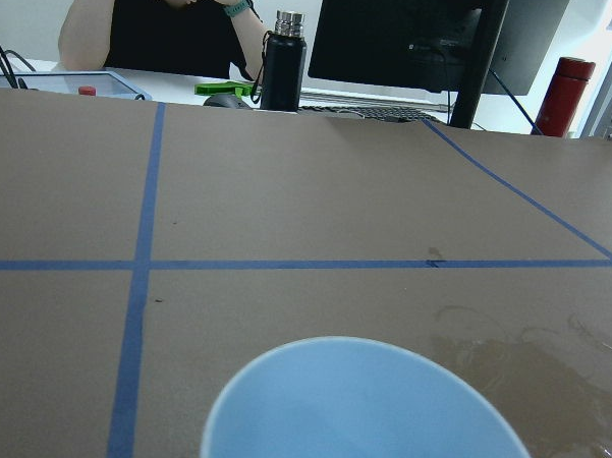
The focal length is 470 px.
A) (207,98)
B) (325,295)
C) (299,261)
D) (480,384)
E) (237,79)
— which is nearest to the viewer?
(480,384)

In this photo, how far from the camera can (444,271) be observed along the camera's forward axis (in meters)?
0.36

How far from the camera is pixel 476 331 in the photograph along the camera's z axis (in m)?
0.30

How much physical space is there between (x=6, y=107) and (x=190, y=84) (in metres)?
0.68

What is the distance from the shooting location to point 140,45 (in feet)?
3.95

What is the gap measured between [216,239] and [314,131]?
0.32 m

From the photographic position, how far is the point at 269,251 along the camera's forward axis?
1.124ft

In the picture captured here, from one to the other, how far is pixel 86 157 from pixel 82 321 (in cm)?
23.8

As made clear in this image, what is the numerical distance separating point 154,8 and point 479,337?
1.18 meters

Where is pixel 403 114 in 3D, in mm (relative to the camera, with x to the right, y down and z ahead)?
(243, -285, 1170)

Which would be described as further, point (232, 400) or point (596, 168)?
point (596, 168)

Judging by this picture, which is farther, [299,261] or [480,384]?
[299,261]

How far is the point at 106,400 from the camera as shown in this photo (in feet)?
0.69

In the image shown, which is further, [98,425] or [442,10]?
[442,10]

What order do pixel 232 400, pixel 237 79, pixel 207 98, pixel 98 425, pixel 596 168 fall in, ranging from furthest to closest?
pixel 237 79 → pixel 207 98 → pixel 596 168 → pixel 98 425 → pixel 232 400

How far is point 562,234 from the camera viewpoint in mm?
453

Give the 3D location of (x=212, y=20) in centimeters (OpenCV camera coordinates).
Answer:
(-24.6, -54.6, 122.9)

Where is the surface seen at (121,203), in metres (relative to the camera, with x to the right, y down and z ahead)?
(-0.147, -0.021, 0.373)

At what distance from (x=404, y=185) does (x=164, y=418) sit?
365mm

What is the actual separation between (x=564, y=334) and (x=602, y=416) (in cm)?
6.9

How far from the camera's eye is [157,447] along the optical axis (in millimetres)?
194

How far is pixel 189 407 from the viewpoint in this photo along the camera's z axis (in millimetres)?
213

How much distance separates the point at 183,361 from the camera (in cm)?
23.7
